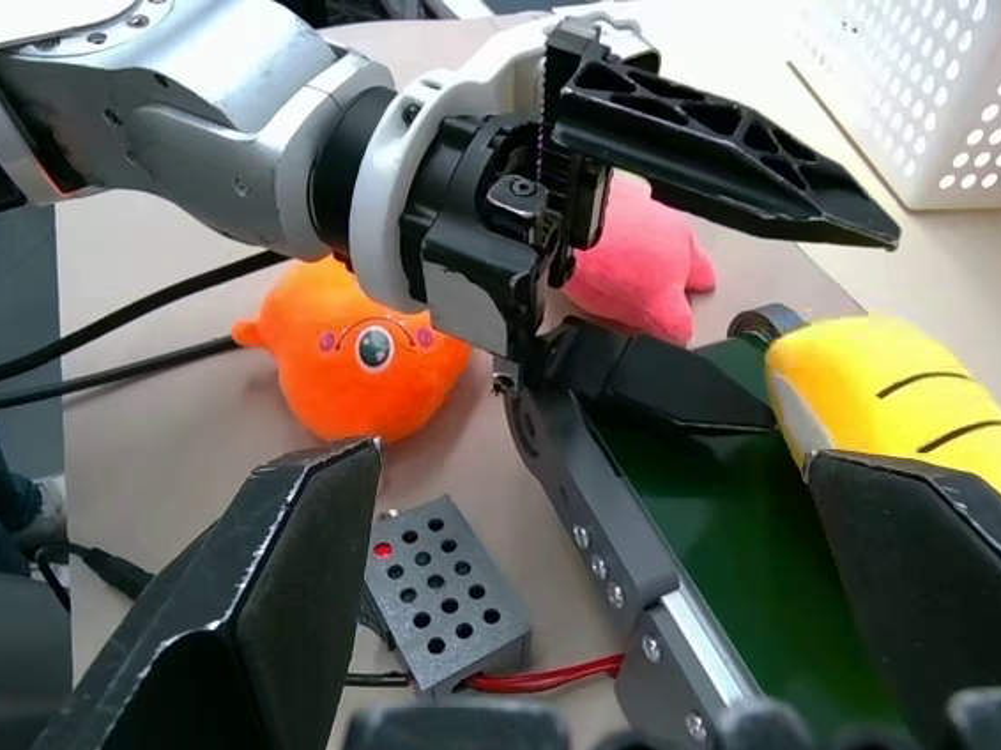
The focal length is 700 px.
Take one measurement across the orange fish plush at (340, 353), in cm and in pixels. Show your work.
Real size ≈ 8.8 cm
Edges: (264, 298), (430, 418)
Size in pixels = √((430 - 264)² + (418 - 298)²) = 205 px
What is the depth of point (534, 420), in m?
0.228
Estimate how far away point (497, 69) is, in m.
0.194
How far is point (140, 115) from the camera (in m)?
0.184
